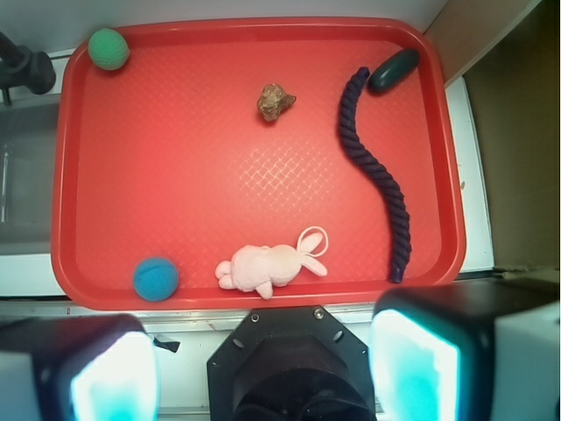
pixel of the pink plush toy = (267,267)
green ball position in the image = (109,48)
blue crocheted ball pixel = (156,278)
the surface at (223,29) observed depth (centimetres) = 30.1
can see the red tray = yes
